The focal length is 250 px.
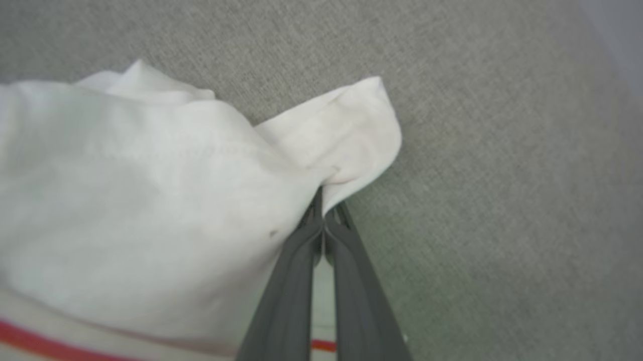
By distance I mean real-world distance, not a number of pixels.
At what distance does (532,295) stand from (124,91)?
0.202 metres

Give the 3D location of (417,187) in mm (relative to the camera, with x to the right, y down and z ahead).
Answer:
(43, 4, 108)

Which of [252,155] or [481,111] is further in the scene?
[481,111]

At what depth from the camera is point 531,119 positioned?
0.116 metres

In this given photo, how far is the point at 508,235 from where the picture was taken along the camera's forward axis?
0.113m

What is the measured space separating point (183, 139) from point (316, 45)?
0.218ft

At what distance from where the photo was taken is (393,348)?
0.048m

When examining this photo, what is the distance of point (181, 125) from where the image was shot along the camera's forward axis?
0.296 feet

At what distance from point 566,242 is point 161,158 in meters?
0.189

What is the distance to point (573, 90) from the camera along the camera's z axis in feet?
0.399

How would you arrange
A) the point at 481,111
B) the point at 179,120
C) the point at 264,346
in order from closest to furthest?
the point at 264,346 → the point at 179,120 → the point at 481,111

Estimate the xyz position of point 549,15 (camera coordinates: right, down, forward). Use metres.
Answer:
(0.122, -0.086, 0.122)

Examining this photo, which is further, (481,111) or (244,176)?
(481,111)

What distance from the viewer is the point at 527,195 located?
11.5 cm

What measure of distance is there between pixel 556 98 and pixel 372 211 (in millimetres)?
113

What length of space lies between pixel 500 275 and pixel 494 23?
0.122m

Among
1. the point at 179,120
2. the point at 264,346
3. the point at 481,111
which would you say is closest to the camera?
the point at 264,346

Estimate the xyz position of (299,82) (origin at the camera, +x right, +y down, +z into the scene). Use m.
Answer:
(-0.009, -0.040, 0.103)

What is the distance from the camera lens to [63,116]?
0.084 m

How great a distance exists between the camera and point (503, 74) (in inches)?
4.53

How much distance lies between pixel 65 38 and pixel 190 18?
53 mm

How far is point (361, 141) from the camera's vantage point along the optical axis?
9.8 centimetres

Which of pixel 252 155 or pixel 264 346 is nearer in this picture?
pixel 264 346
